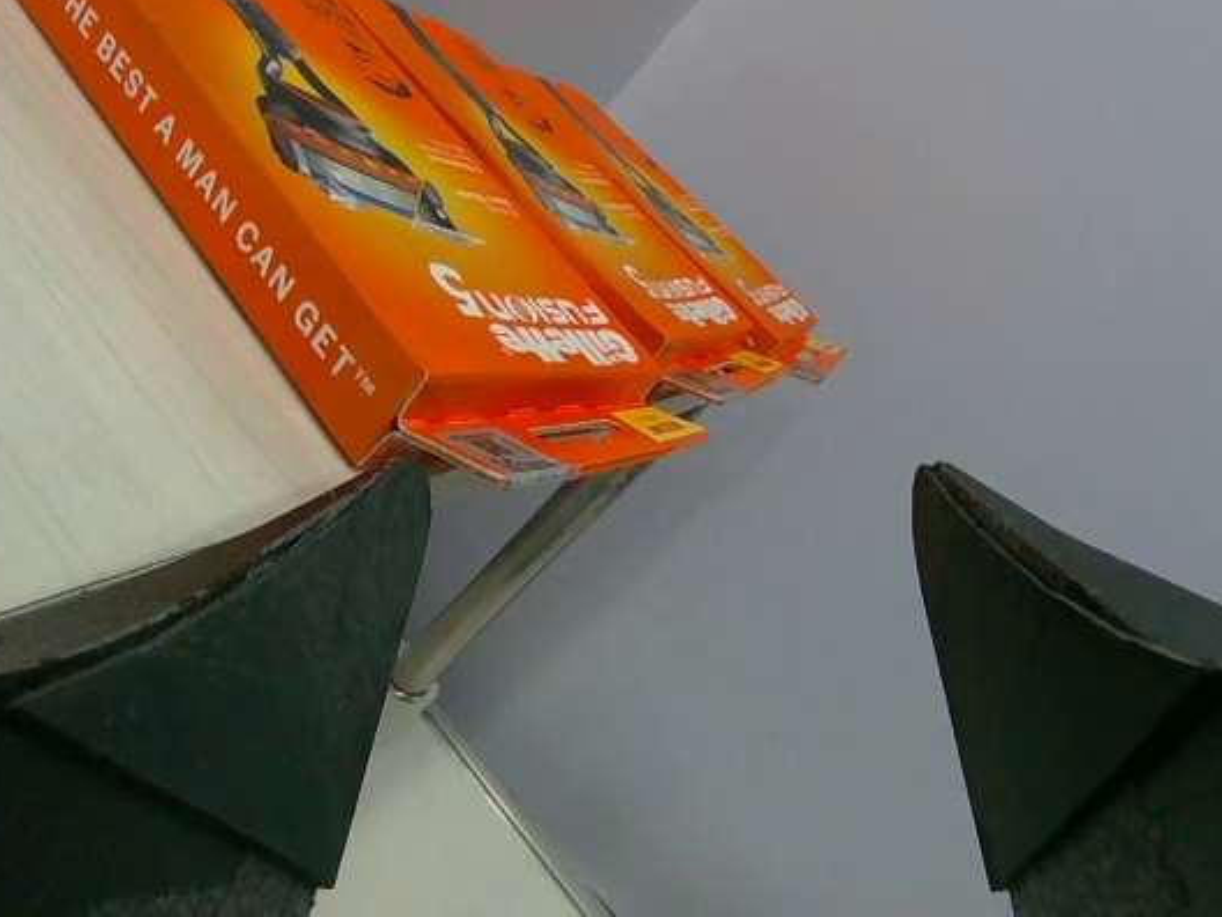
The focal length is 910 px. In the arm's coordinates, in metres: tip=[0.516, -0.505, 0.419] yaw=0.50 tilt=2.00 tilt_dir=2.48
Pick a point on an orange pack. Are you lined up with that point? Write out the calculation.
Orange pack: pixel (690, 332)
Going straight down, the gripper lands at: (573, 581)
Gap right in the picture ≈ 0.010 m
Gap up in the picture ≈ 0.151 m
Picture right, in the arm's axes = (cos(yaw), sin(yaw)) = (cos(0.50), sin(0.50)) = (0.878, 0.479)
Picture up, in the arm's axes = (-sin(yaw), cos(yaw)) = (-0.479, 0.878)
Move = gap right · picture right + gap up · picture up = 0.010 · (0.878, 0.479) + 0.151 · (-0.479, 0.878) = (-0.064, 0.137) m
New position = tip + move = (0.516, -0.505) + (-0.064, 0.137) = (0.452, -0.368) m
Distance to move = √((-0.064)² + 0.137²) = 0.151 m
Lined up (within 0.02 m)? 0.151 ≥ 0.02, so no
